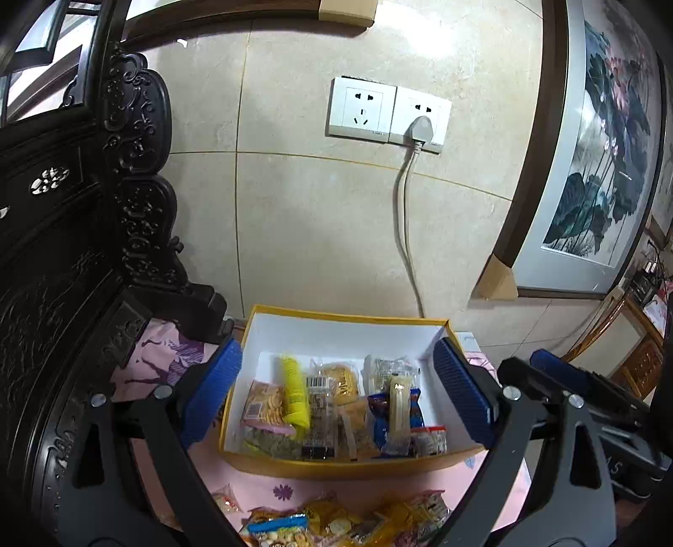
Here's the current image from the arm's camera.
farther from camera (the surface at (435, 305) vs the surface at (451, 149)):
the surface at (435, 305)
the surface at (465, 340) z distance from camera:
53.2 cm
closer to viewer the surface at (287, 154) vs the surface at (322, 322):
the surface at (287, 154)
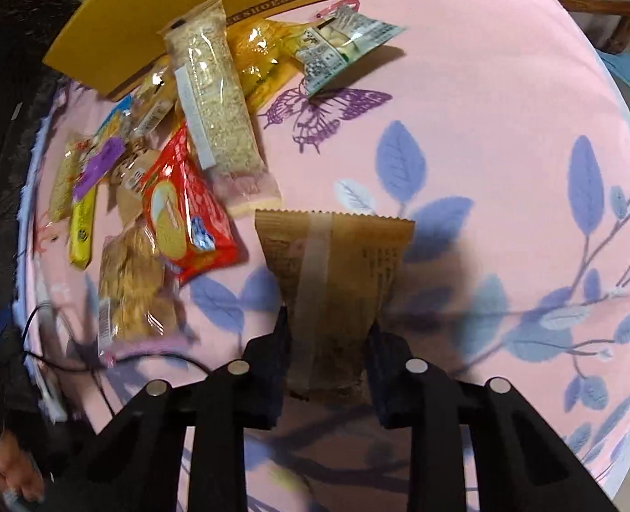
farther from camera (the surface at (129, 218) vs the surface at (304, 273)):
the surface at (129, 218)
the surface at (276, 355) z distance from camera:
8.8 cm
